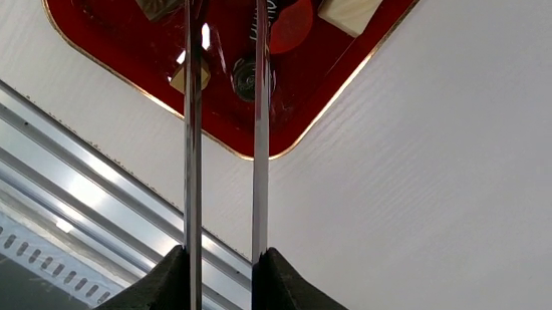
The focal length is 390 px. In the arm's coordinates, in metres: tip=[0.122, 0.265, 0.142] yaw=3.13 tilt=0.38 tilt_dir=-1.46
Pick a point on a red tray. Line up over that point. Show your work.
Red tray: pixel (106, 26)
Spot straight below the gripper: (236, 150)
Error right in the image: about -0.078 m
Error up in the image: about 0.069 m
Image right, in the arm's axes = (cos(yaw), sin(yaw)) = (cos(3.13), sin(3.13)) = (-1.000, 0.012)
Image up, in the arm's axes = (-sin(yaw), cos(yaw)) = (-0.012, -1.000)
Move = error right * image right + error up * image up = -0.078 * (-1.000, 0.012) + 0.069 * (-0.012, -1.000) = (0.077, -0.070) m
Target = tip + move = (0.122, 0.265) + (0.077, -0.070) = (0.199, 0.195) m
Distance to move = sqrt(0.077^2 + (-0.070)^2) = 0.104 m
Lined up already (within 0.02 m)? 0.104 >= 0.02, so no
